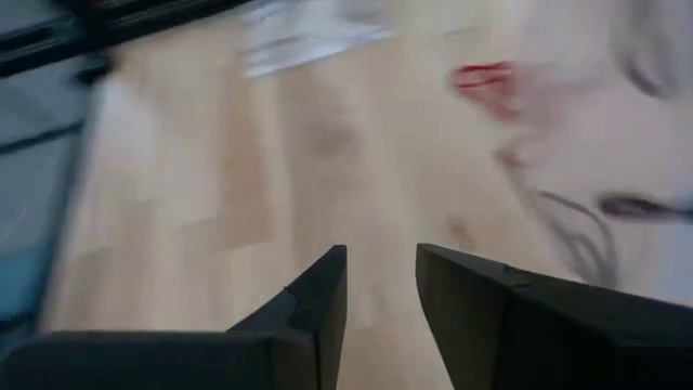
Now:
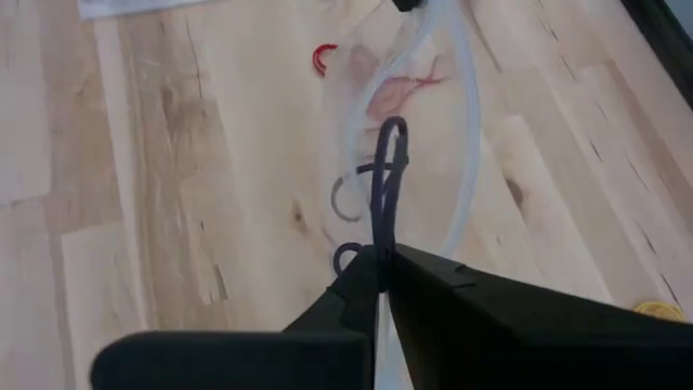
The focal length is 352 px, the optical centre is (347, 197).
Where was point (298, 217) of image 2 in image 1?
[456, 229]
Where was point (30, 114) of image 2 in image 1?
[205, 154]
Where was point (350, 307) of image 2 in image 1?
on the gripper
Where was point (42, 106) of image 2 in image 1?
[214, 147]
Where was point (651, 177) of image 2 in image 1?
out of view
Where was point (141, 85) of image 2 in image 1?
[292, 122]
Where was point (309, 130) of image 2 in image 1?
[455, 145]
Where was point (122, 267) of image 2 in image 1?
[277, 282]
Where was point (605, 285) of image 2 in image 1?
out of view
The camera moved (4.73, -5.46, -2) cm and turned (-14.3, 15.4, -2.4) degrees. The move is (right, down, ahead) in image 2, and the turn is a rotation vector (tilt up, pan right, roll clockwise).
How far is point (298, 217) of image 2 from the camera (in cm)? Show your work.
Match in image 1: (456, 229)
Lens distortion: small
Without the rotation = (456, 229) rotated by (14.3, -15.4, 2.4) degrees = (359, 143)
Shift in y = 143 - 217 = -74 px
Pixels from centre = 143 - 197 = -54 px
Depth = (focal length * move down - pixels from centre * move ahead) / shift = (352 * (-5.46) - (-54) * (-2)) / (-74) = (-1921.92 - 108) / (-74) = -2029.92 / (-74) = 27.4 cm
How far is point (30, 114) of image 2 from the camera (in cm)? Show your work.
Match in image 1: (205, 154)
Lens distortion: small
Without the rotation = (205, 154) rotated by (14.3, -15.4, 2.4) degrees = (65, 33)
Shift in y = 33 - 114 = -81 px
Pixels from centre = 33 - 197 = -164 px
Depth = (focal length * move down - pixels from centre * move ahead) / shift = (352 * (-5.46) - (-164) * (-2)) / (-81) = (-1921.92 - 328) / (-81) = -2249.92 / (-81) = 27.8 cm
